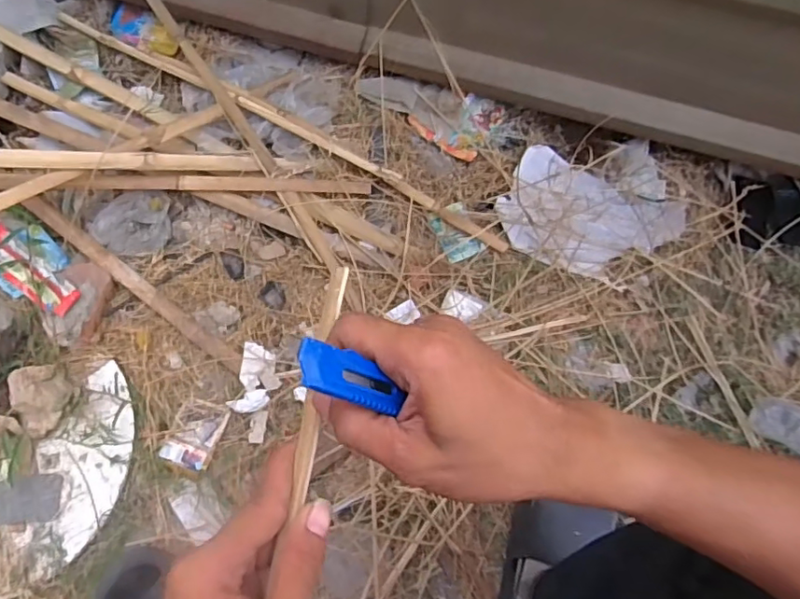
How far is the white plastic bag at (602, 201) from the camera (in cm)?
92.1
